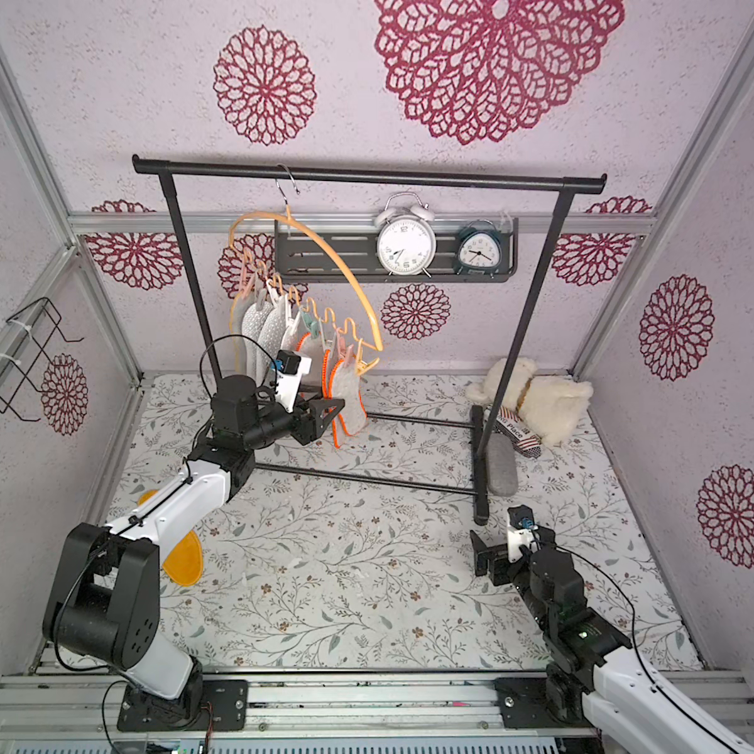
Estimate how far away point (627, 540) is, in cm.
94.4
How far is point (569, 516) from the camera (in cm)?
97.7
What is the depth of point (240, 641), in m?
0.821
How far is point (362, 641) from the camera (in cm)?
82.1
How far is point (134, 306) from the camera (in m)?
1.114
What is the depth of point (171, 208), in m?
0.693
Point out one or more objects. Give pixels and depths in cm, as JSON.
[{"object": "white alarm clock", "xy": [406, 227], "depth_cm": 88.7}, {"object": "dark green alarm clock", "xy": [479, 246], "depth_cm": 91.8}]
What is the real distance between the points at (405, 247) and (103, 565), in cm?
73.2
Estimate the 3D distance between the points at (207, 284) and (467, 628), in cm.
89.5
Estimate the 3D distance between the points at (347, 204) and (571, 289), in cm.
56.8
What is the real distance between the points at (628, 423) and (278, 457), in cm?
81.8
